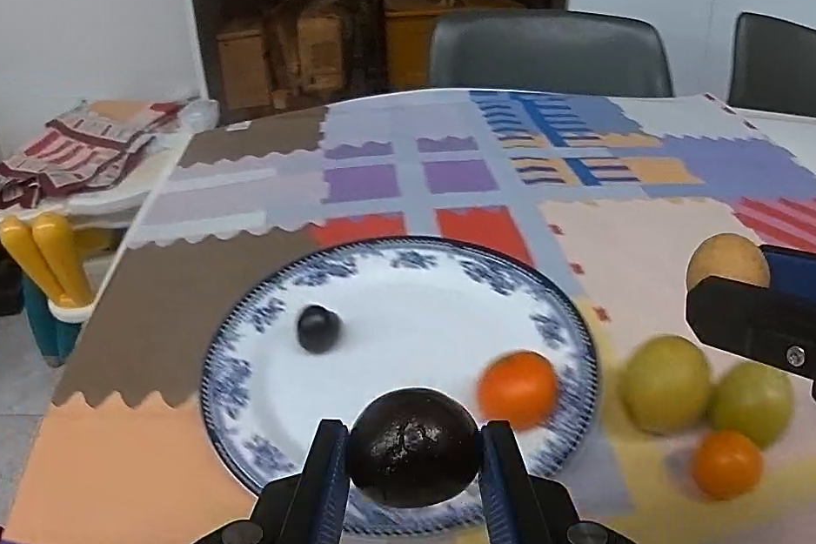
If a crop box centered on the small yellow fruit at 725,256 were slid until it was centered on the orange at 518,390, would it slide right or left?
A: right B: left
=> B
If the image were flipped so that up becomes down, which side of the small yellow fruit at 725,256 would the orange at 518,390 be on, right or left?
A: right B: left
=> B
Advising a photographer using on-camera flash on two matching objects: which risks being underexposed, the orange at 518,390 or the small yellow fruit at 725,256?
A: the small yellow fruit B: the orange
=> B
If a cord tied at the lens exactly reached the orange at 518,390, would it be too short for the small yellow fruit at 725,256?
A: no B: yes
=> A
